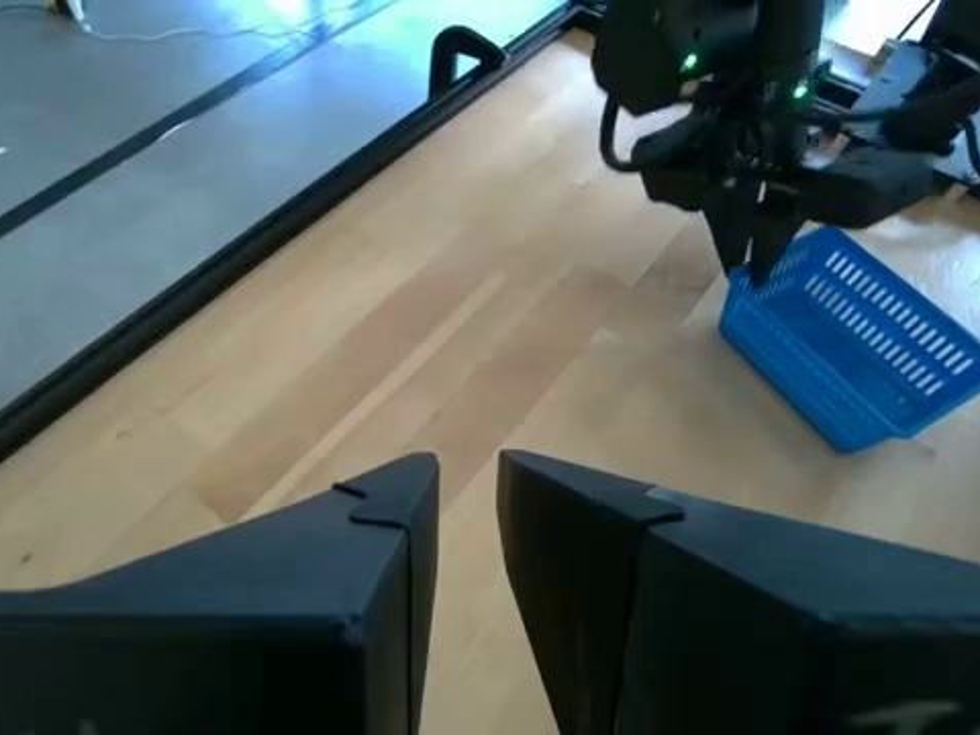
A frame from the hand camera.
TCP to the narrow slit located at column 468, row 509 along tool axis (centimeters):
26.8
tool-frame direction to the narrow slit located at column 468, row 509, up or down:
down
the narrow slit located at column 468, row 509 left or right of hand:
right
